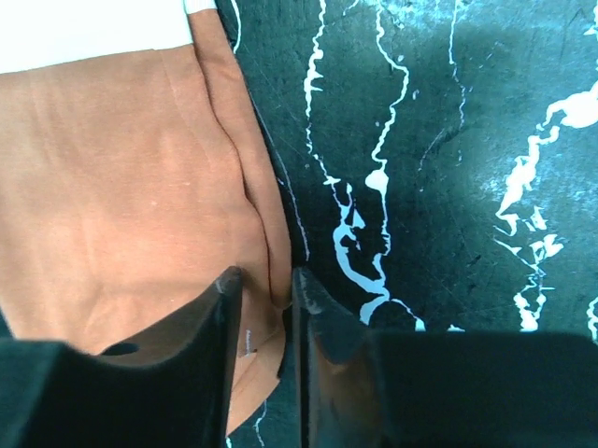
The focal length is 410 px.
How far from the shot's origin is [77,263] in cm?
17.9

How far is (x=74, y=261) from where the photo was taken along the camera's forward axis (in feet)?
0.590

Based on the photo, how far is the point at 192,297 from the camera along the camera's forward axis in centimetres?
16.7

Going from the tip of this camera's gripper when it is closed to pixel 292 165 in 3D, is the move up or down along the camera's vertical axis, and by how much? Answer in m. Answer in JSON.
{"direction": "up", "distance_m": 0.039}

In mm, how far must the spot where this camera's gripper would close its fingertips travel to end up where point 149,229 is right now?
52

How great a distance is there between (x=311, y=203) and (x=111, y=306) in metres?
0.111

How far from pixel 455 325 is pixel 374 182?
57mm

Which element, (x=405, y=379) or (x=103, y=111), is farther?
(x=103, y=111)

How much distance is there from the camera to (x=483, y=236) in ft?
0.415

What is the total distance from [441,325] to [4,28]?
19.5 centimetres

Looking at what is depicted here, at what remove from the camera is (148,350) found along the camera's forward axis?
7.1 cm

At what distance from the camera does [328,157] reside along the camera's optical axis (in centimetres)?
13.3

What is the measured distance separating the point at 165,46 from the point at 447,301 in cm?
12.6

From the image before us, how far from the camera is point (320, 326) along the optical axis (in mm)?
88

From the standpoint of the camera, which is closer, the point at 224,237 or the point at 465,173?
the point at 465,173

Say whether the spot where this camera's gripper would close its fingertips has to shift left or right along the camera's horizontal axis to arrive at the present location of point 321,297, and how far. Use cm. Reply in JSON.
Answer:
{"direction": "right", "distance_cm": 1.9}

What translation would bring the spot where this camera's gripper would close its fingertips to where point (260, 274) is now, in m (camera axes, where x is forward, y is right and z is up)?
(0.002, -0.002, 0.000)

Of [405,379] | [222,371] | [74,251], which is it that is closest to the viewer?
[405,379]

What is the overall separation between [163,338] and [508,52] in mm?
110

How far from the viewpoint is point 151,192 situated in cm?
15.5

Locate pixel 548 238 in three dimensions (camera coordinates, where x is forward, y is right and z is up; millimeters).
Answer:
(121, 74, -4)

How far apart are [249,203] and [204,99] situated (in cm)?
3.8

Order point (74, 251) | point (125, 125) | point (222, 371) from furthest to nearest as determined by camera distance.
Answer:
1. point (74, 251)
2. point (125, 125)
3. point (222, 371)

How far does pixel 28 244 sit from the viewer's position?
0.608 ft

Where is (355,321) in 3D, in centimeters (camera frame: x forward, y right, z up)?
(9.4, 1.3, -2.3)

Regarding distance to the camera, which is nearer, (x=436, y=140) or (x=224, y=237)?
(x=436, y=140)

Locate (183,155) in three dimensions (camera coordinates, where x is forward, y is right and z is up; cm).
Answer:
(14.5, -4.2, 2.5)
